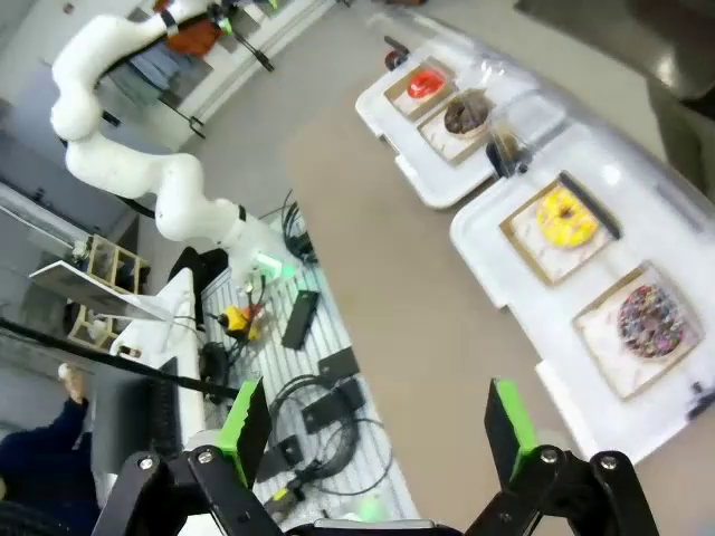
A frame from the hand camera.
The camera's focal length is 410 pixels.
The range from the camera to the spot at (403, 204) is 748 millimeters.
Depth-wise, of the spot at (223, 58) and the spot at (436, 139), the nearer is the spot at (436, 139).
The z-distance from the camera to the spot at (301, 288) is 1018 millimeters.
A straight line from the spot at (55, 170) to the spot at (223, 58) would be 2138 millimeters long.
From the spot at (436, 139) to the spot at (301, 288) it is 501 millimeters.
